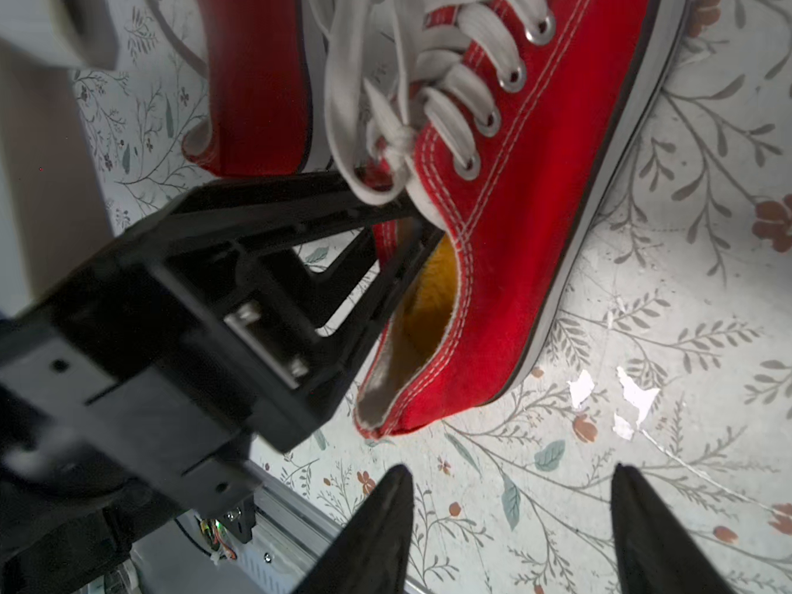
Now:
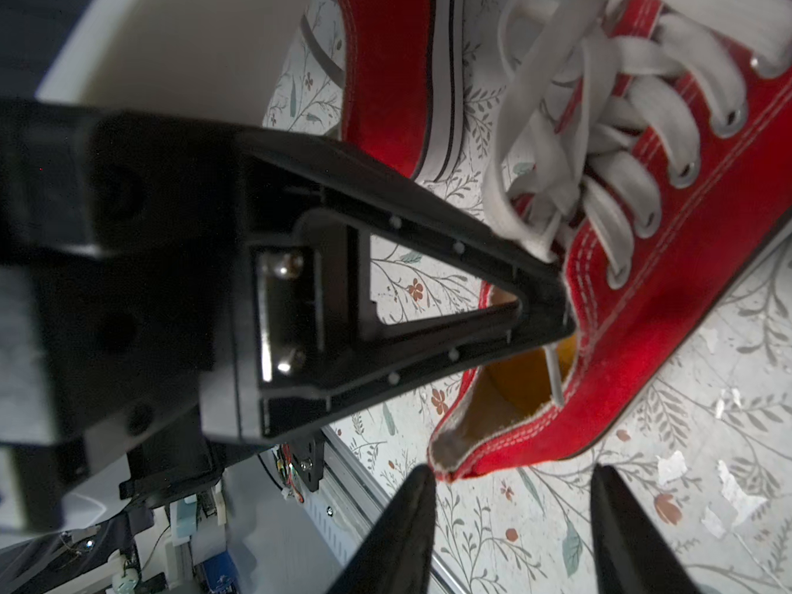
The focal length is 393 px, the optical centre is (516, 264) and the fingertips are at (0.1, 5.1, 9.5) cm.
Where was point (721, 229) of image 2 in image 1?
[564, 135]
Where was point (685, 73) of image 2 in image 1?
out of view
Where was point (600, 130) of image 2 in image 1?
[436, 55]
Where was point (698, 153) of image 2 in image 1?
[519, 58]
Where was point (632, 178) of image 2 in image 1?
[465, 81]
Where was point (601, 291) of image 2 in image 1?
[454, 184]
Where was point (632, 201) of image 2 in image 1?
[469, 102]
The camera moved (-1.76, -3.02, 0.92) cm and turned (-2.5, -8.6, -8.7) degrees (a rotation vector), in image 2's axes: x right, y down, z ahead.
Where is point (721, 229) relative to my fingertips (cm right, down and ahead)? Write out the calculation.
In image 1: (564, 135)
Lens distortion: small
Without the rotation = (564, 135) rotated by (2.5, 8.6, 8.7) degrees = (648, 125)
Shift in y = 125 - 229 = -104 px
Pixels from centre = 125 - 264 = -139 px
Depth = (focal length · move down - pixels from centre · move ahead) / shift = (393 · (-3.02) - (-139) · 0.92) / (-104) = (-1186.86 - (-127.88)) / (-104) = -1058.98 / (-104) = 10.2 cm
Right of the camera = (x - centre x) · depth / focal length = (721 - 516) · 10.2 / 393 = 5.3 cm
Down from the camera = (y - centre y) · depth / focal length = (229 - 264) · 10.2 / 393 = -0.9 cm
From the fingertips = (right, down, depth) - fingertips = (5.3, -0.9, 10.2) - (0.1, 5.1, 9.5) = (5.2, -6.0, 0.7) cm
Between the fingers? no
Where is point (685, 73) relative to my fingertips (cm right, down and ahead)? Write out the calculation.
In image 1: out of view, so can't triangulate
Depth by eye ≈ 9.6 cm
Right of the camera ≈ 4.1 cm
Down from the camera ≈ -4.4 cm
From the fingertips = (right, down, depth) - fingertips = (4.1, -4.4, 9.6) - (0.1, 5.1, 9.5) = (4.0, -9.5, 0.1) cm
Between the fingers? no
